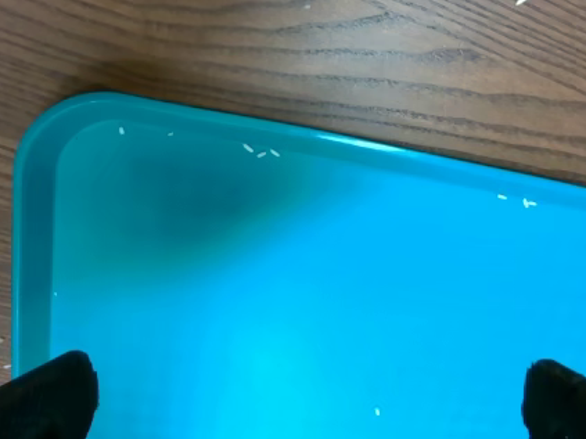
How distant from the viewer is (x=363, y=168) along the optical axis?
246 millimetres

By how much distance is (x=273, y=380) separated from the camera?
293 mm

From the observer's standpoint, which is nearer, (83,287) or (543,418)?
(543,418)

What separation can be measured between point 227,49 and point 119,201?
0.323ft

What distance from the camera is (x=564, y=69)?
0.234 m

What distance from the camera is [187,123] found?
0.232 metres

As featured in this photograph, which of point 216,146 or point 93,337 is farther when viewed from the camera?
point 93,337

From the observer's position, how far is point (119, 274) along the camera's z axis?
0.853 ft

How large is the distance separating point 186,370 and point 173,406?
3.0 cm

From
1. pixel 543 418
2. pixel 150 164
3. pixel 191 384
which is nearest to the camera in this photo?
pixel 543 418

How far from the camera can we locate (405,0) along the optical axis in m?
0.218

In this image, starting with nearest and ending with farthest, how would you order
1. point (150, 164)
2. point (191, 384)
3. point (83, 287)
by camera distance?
point (150, 164)
point (83, 287)
point (191, 384)

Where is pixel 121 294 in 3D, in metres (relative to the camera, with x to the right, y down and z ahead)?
(-0.099, 0.043, 0.264)

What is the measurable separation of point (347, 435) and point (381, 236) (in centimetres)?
15.2

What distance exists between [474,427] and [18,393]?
32.5 cm

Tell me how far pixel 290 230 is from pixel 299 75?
8.5cm

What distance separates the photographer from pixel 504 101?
0.238 m

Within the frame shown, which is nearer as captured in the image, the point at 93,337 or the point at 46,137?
the point at 46,137

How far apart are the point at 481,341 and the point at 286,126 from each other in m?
0.191

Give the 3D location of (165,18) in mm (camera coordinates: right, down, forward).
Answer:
(-61, -96, 215)

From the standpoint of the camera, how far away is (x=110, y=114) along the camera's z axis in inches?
8.94

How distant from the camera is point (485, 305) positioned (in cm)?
28.3

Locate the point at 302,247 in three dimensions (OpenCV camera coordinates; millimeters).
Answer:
(6, 16, 261)
